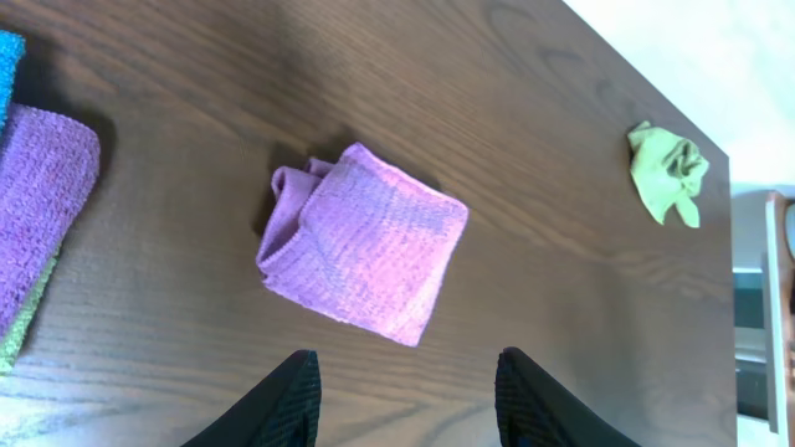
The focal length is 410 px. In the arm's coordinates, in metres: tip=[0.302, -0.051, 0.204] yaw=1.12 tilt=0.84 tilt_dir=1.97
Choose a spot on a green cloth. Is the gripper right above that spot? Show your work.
Green cloth: pixel (15, 335)
Going straight down, the gripper lands at: (205, 307)
Offset right in the image: about -0.090 m
Offset up in the image: about -0.009 m
Image right, in the arm's axes = (cos(yaw), sin(yaw)) = (cos(1.12), sin(1.12)) = (0.436, 0.900)
Image up, in the arm's axes = (-sin(yaw), cos(yaw)) = (-0.900, 0.436)
Move = offset right * image right + offset up * image up = -0.090 * (0.436, 0.900) + (-0.009) * (-0.900, 0.436) = (-0.031, -0.085) m
New position = tip + move = (0.302, -0.051) + (-0.031, -0.085) = (0.271, -0.136) m
Length of the move = sqrt((-0.031)^2 + (-0.085)^2) = 0.090 m
Lined up (within 0.02 m)? 0.090 >= 0.02, so no
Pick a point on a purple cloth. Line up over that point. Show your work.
Purple cloth: pixel (51, 144)
Going straight down, the gripper lands at: (205, 307)
Offset right in the image: about -0.084 m
Offset up in the image: about 0.082 m
Image right, in the arm's axes = (cos(yaw), sin(yaw)) = (cos(1.12), sin(1.12)) = (0.436, 0.900)
Image up, in the arm's axes = (-sin(yaw), cos(yaw)) = (-0.900, 0.436)
Move = offset right * image right + offset up * image up = -0.084 * (0.436, 0.900) + 0.082 * (-0.900, 0.436) = (-0.110, -0.040) m
New position = tip + move = (0.302, -0.051) + (-0.110, -0.040) = (0.192, -0.091) m
Length of the move = sqrt((-0.110)^2 + (-0.040)^2) = 0.117 m
Lined up before the move (within 0.02 m)? 0.117 >= 0.02, so no
